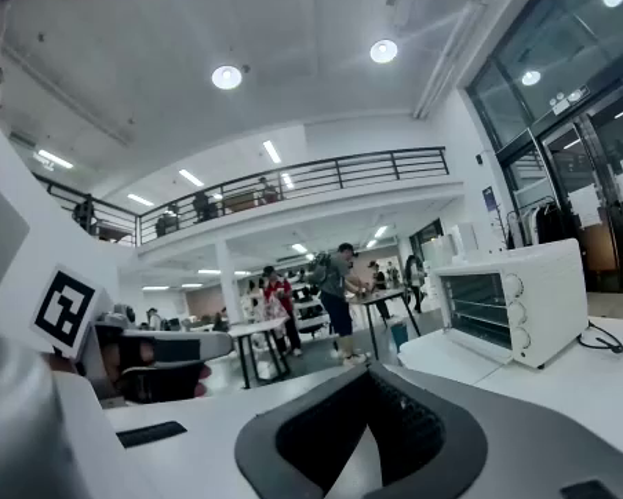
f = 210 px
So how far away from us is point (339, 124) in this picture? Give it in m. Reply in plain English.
Roughly 4.50 meters from the viewpoint.

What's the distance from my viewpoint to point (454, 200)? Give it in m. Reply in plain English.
The depth is 4.03 meters.

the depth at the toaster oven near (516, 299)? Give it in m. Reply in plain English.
I'd say 0.28 meters.

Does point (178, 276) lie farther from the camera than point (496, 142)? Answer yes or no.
Yes.

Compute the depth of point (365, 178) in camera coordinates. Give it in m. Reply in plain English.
Looks like 4.17 meters.

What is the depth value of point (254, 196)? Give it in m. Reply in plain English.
Depth: 4.48 meters.

